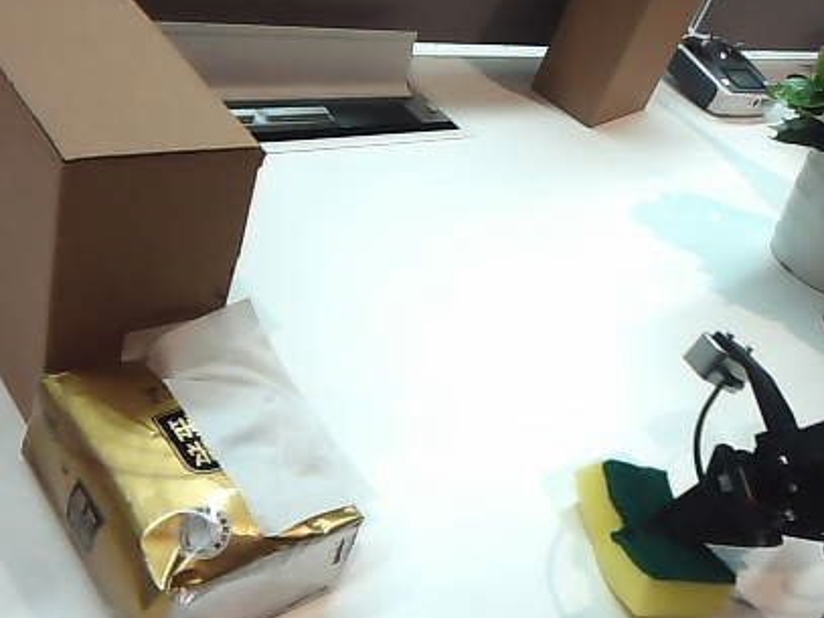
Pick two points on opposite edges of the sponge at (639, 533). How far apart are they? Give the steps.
Real span ≈ 10.7 cm
Endpoints: (593, 465), (694, 614)
Span in pixels = √((694 − 593)² + (614 − 465)²) = 180 px
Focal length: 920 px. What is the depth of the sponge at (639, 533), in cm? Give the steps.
Distance = focal length × real span / span in pixels = 920 × 10.7 / 180 = 54.7 cm
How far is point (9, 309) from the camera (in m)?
0.456
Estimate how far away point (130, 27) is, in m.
0.471
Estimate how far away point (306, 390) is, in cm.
57.3
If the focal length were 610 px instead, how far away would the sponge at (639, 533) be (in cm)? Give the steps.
Distance = focal length × real span / span in pixels = 610 × 10.7 / 180 = 36.3 cm
